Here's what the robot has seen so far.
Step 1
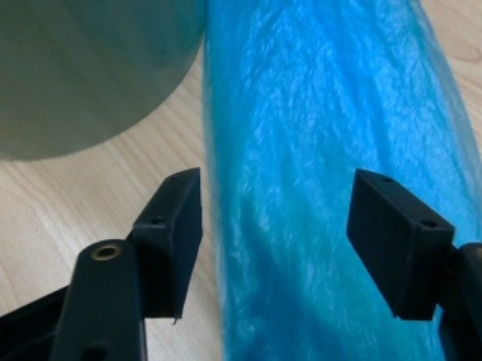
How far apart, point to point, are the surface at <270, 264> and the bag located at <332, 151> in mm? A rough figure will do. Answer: 56
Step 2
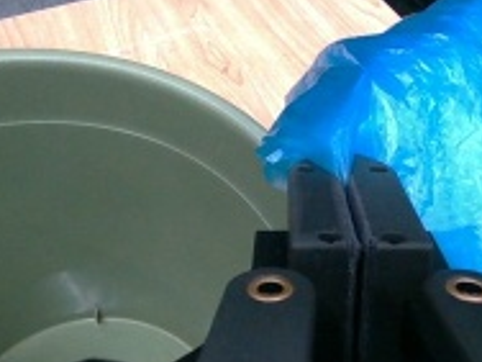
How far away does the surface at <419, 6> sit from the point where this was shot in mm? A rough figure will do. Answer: 1546
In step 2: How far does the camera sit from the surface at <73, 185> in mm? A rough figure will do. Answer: 263
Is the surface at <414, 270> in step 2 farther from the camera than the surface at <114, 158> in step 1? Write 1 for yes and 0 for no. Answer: 0
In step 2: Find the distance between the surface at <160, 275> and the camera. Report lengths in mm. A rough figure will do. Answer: 309
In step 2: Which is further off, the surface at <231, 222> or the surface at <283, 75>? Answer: surface at <283, 75>
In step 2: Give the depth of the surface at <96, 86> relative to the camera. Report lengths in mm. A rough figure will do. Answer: 222
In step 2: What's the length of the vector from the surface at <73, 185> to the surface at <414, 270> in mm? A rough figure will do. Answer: 213
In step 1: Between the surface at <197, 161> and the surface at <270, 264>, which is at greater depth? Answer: surface at <197, 161>
